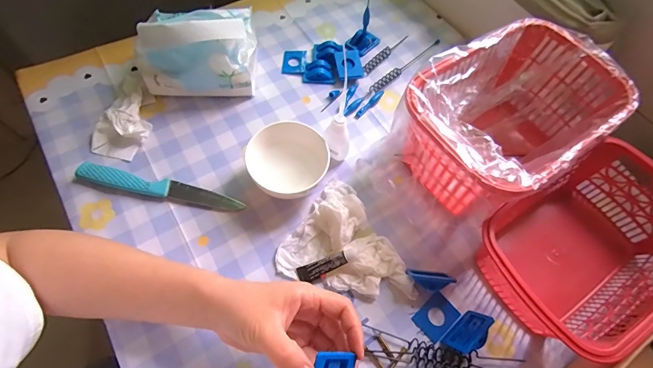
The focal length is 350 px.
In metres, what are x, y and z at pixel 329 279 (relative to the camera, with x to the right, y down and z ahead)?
(0.003, 0.098, 0.358)

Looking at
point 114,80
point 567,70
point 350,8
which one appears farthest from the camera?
point 350,8

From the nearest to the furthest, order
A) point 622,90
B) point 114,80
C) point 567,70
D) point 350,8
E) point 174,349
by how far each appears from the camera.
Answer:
point 174,349, point 622,90, point 567,70, point 114,80, point 350,8

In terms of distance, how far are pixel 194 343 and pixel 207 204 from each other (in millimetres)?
142

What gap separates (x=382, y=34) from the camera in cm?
53.5

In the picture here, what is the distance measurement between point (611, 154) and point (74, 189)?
1.944 ft

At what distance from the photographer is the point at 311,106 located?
46.6cm

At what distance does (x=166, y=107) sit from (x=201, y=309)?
0.922 ft

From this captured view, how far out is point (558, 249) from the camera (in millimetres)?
393

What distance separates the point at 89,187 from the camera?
391 mm

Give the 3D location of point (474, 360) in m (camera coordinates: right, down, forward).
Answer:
(0.142, 0.170, 0.337)

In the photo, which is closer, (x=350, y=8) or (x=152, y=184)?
(x=152, y=184)

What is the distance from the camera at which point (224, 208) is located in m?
0.392

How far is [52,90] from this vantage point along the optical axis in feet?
1.463

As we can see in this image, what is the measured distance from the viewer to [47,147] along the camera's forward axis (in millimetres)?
405

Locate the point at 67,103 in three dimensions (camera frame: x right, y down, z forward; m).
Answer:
(-0.325, -0.101, 0.440)

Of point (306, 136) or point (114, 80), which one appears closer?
point (306, 136)

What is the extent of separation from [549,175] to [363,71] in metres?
0.273

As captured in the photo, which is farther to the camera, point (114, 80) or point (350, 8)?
point (350, 8)

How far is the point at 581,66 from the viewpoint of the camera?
15.60 inches

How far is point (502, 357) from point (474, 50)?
1.020 ft

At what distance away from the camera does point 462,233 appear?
396 millimetres

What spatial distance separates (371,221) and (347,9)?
1.175ft
